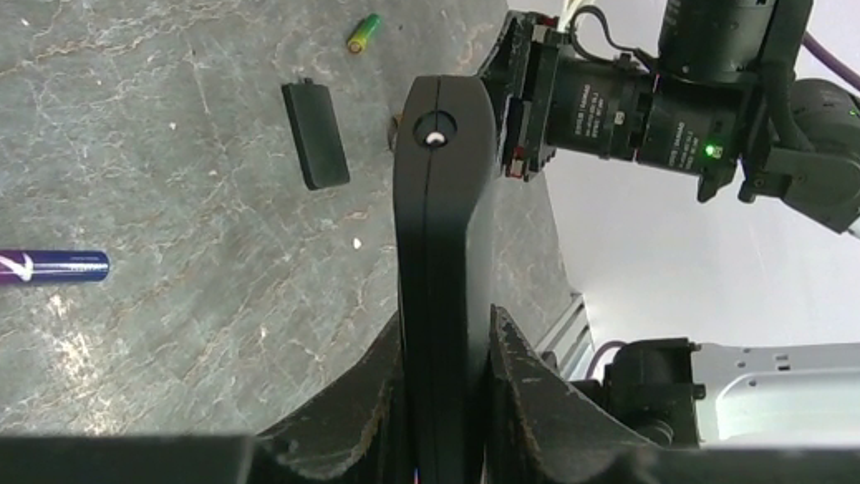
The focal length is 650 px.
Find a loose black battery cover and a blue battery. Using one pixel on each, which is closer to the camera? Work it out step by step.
Loose black battery cover: pixel (315, 136), depth: about 35.0 cm
Blue battery: pixel (28, 267), depth: about 19.0 cm
Compare the depths: 19.0 < 35.0
Answer: blue battery
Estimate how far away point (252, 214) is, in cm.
29.8
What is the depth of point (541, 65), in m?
0.37
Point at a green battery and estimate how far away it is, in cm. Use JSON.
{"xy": [363, 33], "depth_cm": 41.2}
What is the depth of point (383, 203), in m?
0.41
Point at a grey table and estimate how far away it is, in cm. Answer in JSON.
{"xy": [121, 88], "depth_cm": 24.3}
